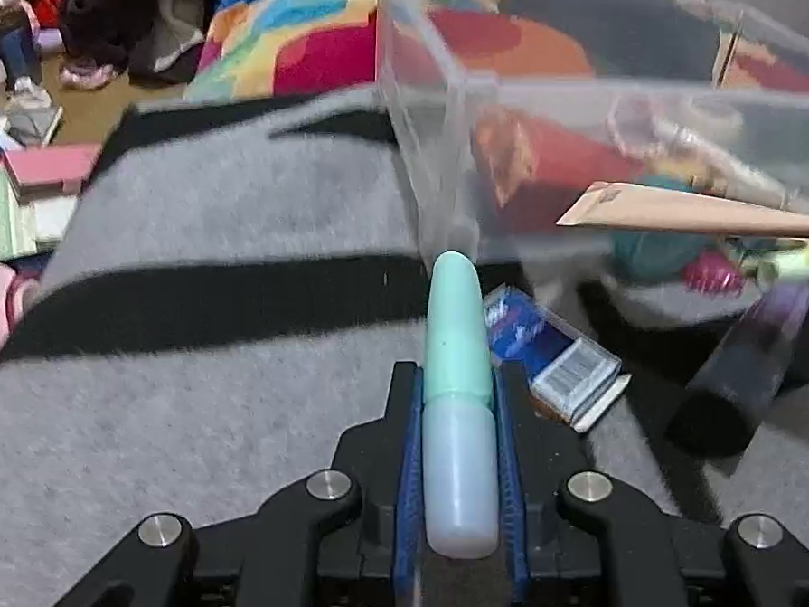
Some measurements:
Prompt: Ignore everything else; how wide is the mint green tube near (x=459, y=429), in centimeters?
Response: roughly 1.3 cm

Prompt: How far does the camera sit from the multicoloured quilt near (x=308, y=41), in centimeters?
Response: roughly 48.2 cm

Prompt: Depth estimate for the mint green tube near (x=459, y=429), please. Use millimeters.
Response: roughly 100 mm

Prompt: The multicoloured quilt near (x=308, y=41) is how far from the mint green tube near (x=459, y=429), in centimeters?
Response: roughly 46.4 cm

